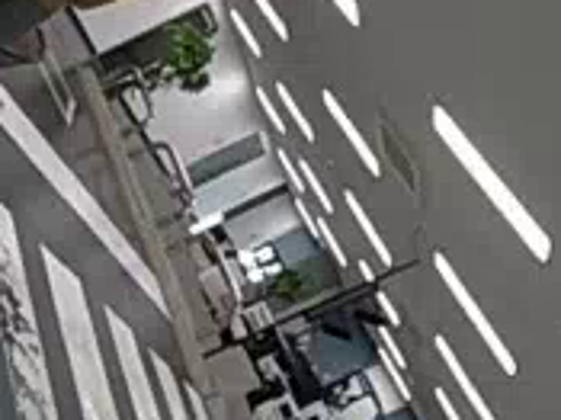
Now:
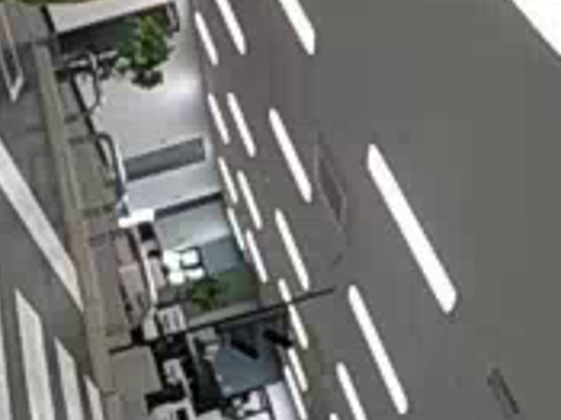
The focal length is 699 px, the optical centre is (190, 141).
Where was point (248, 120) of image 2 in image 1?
[301, 106]
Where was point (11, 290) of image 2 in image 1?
[100, 305]
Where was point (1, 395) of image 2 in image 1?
[109, 408]
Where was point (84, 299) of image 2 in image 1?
[170, 308]
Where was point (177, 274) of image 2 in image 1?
[256, 271]
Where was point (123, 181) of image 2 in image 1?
[189, 187]
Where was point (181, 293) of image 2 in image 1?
[262, 290]
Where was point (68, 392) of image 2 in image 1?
[171, 398]
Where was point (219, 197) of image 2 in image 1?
[284, 188]
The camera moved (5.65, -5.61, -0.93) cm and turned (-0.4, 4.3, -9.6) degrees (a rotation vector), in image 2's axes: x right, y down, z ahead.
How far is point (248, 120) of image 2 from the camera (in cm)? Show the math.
Same point in image 1: (301, 106)
Lens distortion: small
Without the rotation = (301, 106) rotated by (0.4, -4.3, 9.6) degrees = (253, 116)
Disparity in x = 253 - 248 = 5 px, too small to triangulate
Depth by eye ≈ 742.9 cm
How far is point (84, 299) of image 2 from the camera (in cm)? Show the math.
Same point in image 1: (170, 308)
Lens distortion: small
Without the rotation = (170, 308) rotated by (0.4, -4.3, 9.6) degrees = (90, 294)
Disparity in x = 90 - 84 = 6 px, too small to triangulate
Depth by eye ≈ 715.6 cm
